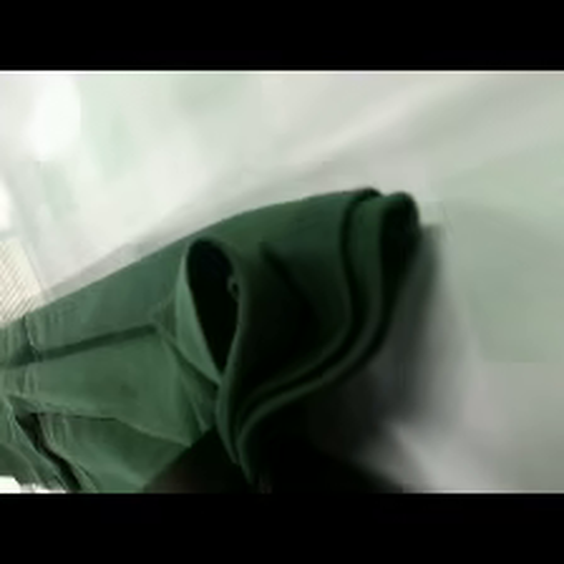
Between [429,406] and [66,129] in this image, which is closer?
[429,406]

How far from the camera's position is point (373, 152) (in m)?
0.133

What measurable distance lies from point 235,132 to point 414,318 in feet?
0.250

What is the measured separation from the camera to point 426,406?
15.0cm

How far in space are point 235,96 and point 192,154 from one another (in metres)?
0.033

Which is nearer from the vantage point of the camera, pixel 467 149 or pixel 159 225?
pixel 467 149

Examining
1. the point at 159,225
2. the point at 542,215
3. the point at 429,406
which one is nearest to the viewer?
the point at 542,215

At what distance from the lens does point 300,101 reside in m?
0.145

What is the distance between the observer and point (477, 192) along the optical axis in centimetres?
11.7

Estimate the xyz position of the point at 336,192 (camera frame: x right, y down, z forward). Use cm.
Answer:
(2.3, -3.0, 14.5)

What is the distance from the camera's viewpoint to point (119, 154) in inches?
9.20

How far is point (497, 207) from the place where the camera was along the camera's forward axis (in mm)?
115

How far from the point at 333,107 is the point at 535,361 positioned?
0.073m

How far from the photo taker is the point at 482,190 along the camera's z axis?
0.380 ft

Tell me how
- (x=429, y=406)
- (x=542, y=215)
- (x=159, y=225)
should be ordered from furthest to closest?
(x=159, y=225) > (x=429, y=406) > (x=542, y=215)

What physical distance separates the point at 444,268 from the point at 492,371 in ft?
0.084

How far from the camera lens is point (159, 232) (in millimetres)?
231

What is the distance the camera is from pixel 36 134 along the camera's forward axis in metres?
0.298

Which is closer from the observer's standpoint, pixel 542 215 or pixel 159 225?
pixel 542 215

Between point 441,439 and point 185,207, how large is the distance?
11.7 centimetres

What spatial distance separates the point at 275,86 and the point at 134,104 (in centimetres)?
7.9

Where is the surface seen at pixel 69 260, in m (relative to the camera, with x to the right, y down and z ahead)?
(-0.099, -0.030, 0.326)

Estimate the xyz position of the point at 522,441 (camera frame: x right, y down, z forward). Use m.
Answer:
(0.063, 0.029, 0.131)
